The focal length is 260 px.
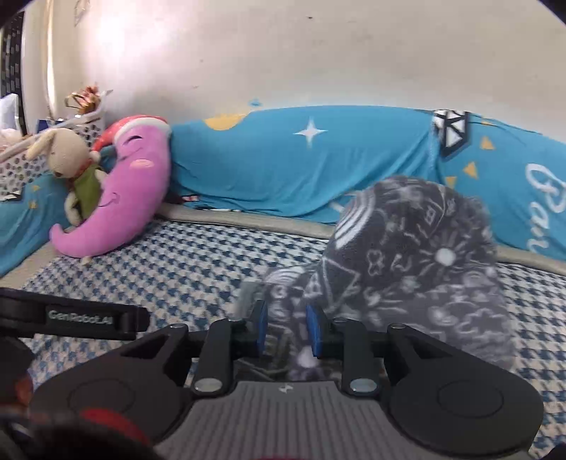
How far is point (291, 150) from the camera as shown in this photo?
0.387 metres

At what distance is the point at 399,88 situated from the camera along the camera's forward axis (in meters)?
0.346

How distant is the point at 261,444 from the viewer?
3.9cm

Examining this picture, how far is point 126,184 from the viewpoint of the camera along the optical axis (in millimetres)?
374

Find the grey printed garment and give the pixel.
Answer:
(406,255)

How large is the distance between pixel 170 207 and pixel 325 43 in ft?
1.426

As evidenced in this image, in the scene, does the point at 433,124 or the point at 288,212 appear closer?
the point at 433,124

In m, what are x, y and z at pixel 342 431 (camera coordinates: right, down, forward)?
(0.011, 0.037, 0.042)

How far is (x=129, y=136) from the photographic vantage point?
425mm

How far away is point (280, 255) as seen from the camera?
33.8cm

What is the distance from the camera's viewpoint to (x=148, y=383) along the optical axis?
0.170ft

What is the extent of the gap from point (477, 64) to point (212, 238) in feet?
1.695

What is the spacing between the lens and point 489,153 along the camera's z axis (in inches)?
9.97

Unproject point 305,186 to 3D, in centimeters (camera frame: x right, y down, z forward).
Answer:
(3.1, -8.9, 39.0)

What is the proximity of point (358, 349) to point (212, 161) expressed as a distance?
458 millimetres

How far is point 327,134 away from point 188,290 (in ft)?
0.937

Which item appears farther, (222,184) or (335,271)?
(222,184)

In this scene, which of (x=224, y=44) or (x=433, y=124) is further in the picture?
(x=224, y=44)
